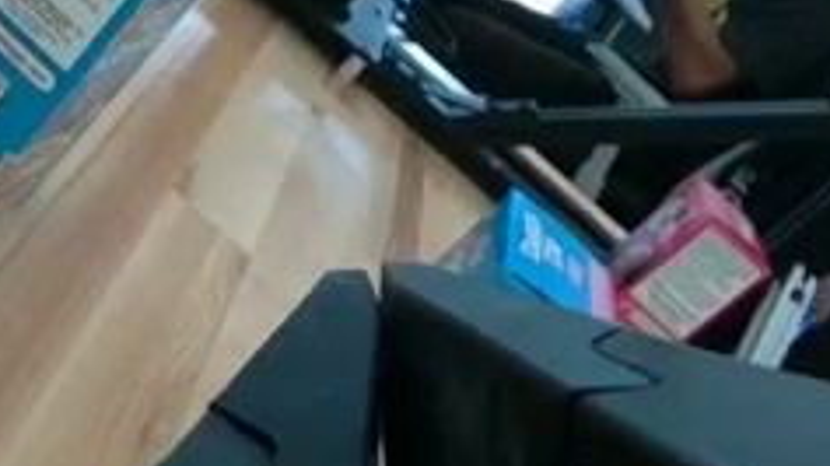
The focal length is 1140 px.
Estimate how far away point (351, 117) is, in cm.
70.4
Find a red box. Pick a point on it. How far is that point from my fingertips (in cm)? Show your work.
Where the fingertips would meet: at (371, 321), depth ≈ 11.0 cm
Red box: at (695, 257), depth ≈ 59.1 cm
Ahead = object depth − fingertip depth = 59.1 − 11.0 = 48.1 cm
Right of the fingertips ≈ 21.4 cm
Down from the fingertips ≈ 5.1 cm
Total distance = √(ahead² + right² + down²) = √(48.1² + 21.4² + 5.1²) = 52.9 cm
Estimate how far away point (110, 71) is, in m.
0.34
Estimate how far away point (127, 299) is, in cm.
40.0
